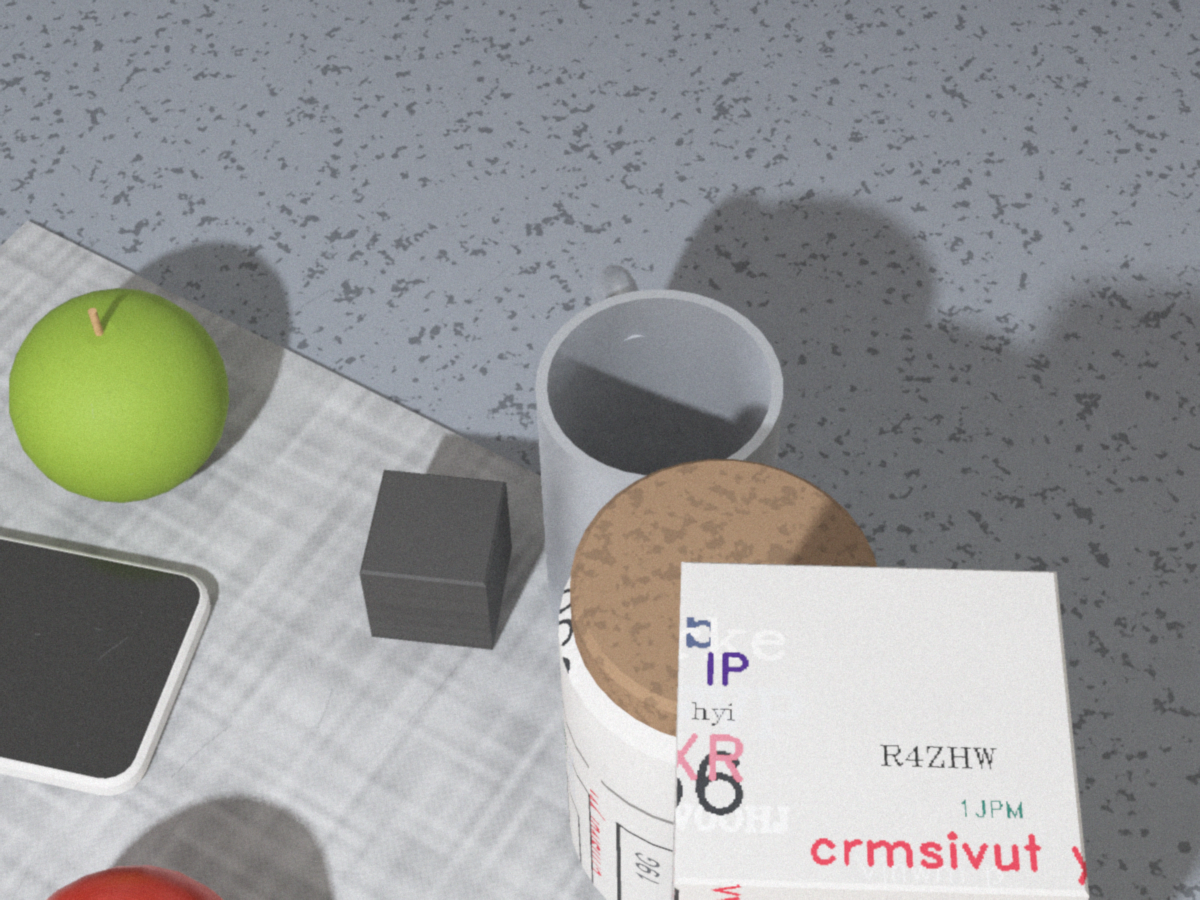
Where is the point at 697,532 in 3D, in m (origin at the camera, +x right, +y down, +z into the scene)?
(0.023, 0.020, 0.510)

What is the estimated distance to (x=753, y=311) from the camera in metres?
0.716

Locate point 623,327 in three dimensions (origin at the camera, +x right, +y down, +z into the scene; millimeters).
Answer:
(7, -34, 593)

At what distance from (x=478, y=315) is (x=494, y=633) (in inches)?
5.06

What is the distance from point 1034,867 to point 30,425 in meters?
0.366

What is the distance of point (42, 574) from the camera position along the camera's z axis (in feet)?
2.119

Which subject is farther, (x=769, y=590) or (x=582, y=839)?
(x=582, y=839)

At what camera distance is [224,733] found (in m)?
0.622

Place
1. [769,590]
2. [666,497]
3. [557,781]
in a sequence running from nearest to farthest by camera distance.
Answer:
1. [769,590]
2. [666,497]
3. [557,781]

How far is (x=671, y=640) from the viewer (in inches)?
19.38

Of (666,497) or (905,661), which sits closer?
(905,661)

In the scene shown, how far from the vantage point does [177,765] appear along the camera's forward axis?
61.6cm

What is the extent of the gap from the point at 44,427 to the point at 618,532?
20.9 centimetres

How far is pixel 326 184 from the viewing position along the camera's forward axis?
75.3 centimetres

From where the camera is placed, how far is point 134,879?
1.757 feet

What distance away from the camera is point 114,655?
0.629 metres

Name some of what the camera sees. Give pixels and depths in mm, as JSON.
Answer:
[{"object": "block", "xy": [437, 559], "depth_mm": 613}]

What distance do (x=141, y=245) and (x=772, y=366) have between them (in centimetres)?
26.9
